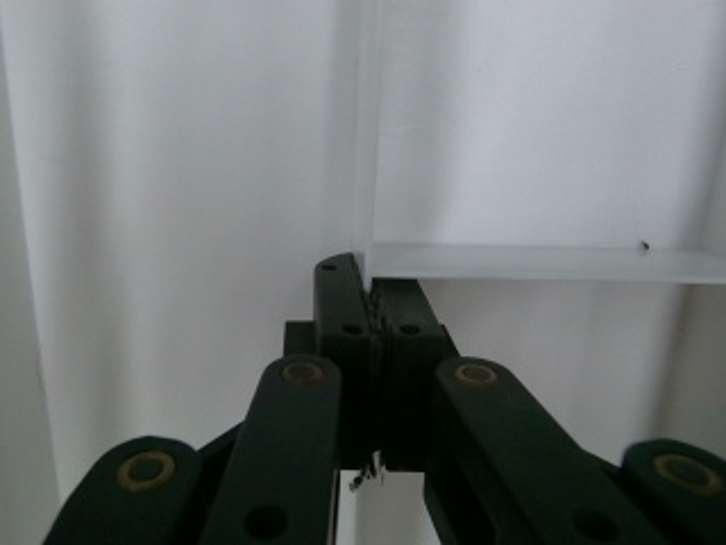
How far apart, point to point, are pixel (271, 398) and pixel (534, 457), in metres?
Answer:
The vector from pixel (271, 398) to pixel (534, 457) has a length of 0.035 m.
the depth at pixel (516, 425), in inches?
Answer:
Pixel (516, 425) lies at roughly 2.6 in from the camera.
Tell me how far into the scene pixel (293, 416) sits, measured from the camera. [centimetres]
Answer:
The range from the camera to pixel (293, 416) is 6.5 cm.
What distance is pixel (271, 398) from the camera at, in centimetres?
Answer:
Measured from the camera, pixel (271, 398) is 6.9 cm away.
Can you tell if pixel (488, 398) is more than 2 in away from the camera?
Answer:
Yes.
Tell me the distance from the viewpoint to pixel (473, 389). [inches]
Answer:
The camera is separated from pixel (473, 389) by 2.9 in.
